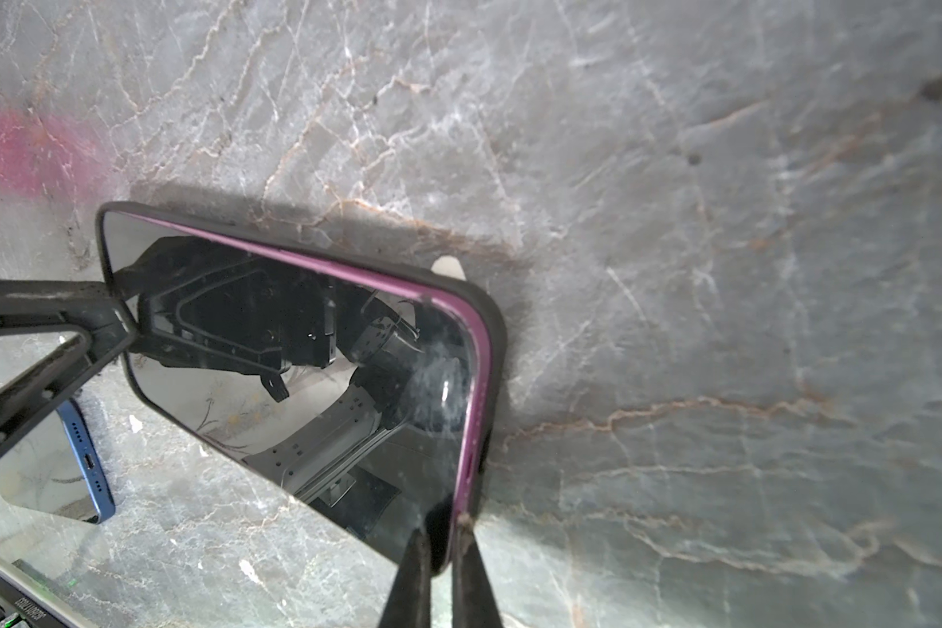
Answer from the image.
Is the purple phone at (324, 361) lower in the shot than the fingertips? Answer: no
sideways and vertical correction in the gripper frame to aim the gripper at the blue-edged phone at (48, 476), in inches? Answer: 9.0in to the left / 3.5in down
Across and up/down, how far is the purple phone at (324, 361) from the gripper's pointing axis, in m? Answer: 0.031m to the left / 0.032m up
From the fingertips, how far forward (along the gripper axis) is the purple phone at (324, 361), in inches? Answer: 1.2in
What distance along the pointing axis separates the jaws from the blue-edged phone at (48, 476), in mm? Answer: 109mm
